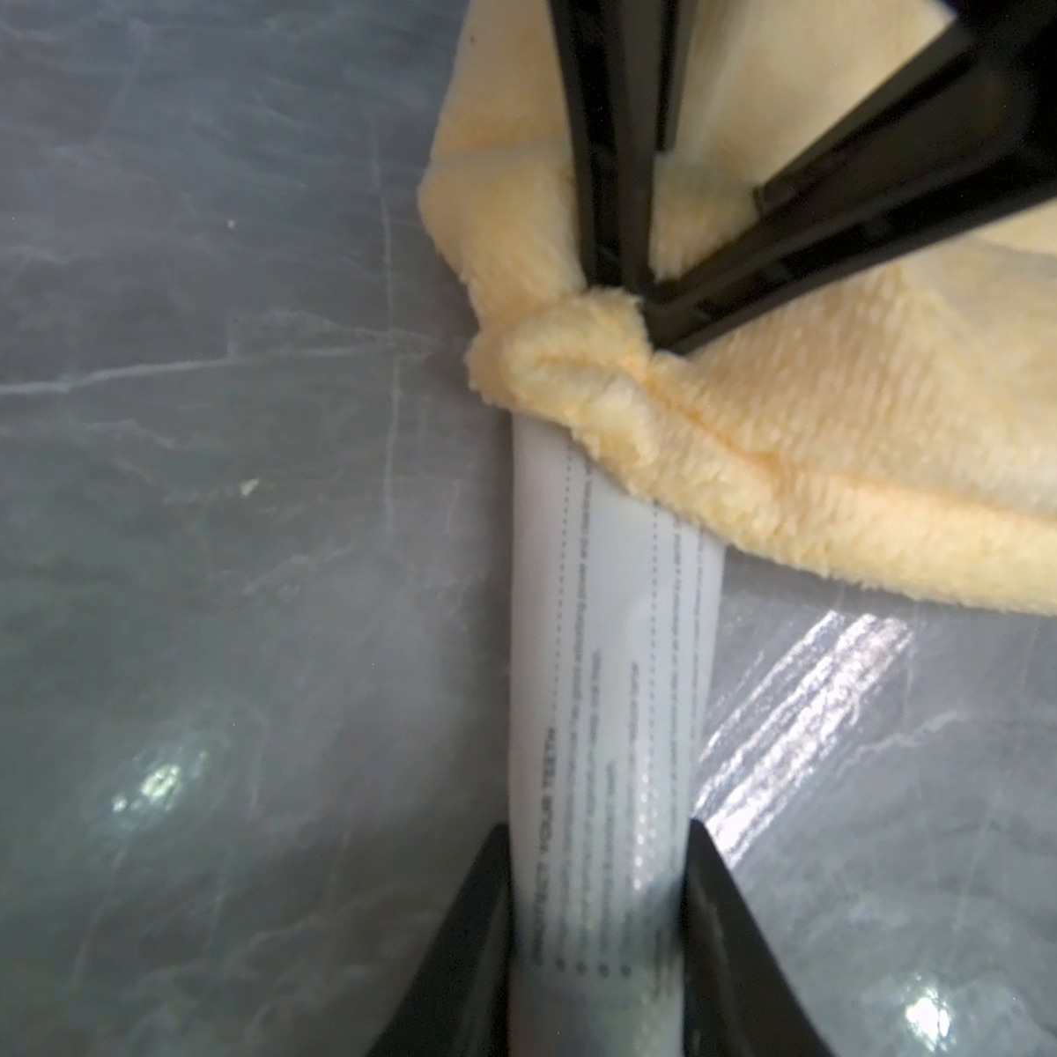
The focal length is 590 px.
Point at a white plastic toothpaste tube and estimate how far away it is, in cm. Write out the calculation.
Position in the image: (615, 570)
Edges: (510, 737), (699, 739)
Size in the image = sqrt((699 - 510)**2 + (739 - 737)**2) = 189 px
True size ~ 2.8 cm
Depth = focal length * true size / size in the image = 590 * 2.8 / 189 = 8.7 cm
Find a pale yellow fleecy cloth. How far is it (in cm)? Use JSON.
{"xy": [979, 427], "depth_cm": 8.5}
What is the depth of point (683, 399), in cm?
9.1
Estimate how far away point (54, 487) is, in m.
0.097
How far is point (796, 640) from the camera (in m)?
0.114
